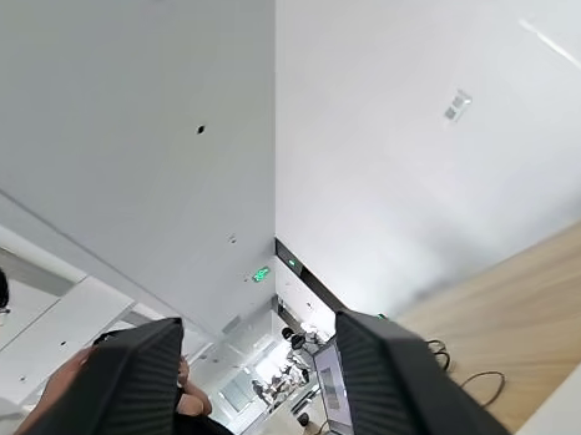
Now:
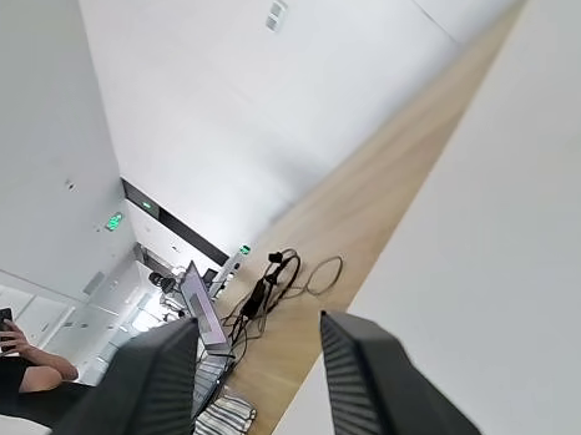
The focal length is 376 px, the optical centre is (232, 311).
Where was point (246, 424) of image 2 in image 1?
out of view
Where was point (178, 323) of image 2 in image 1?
on the gripper
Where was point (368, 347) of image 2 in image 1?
on the gripper
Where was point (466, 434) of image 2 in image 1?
on the gripper
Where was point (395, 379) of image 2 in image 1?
on the gripper
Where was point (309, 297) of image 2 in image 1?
hidden
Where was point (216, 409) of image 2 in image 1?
out of view
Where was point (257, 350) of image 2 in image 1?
out of view
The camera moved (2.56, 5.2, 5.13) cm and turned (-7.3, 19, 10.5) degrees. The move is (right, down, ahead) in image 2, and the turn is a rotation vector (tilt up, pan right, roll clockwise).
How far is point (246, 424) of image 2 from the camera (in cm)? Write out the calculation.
Match in image 1: out of view, so can't triangulate
Depth by eye ≈ 60.0 cm
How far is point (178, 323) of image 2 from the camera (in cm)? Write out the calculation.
Match in image 1: it moves with the camera, so can't triangulate
Depth by eye ≈ 9.4 cm
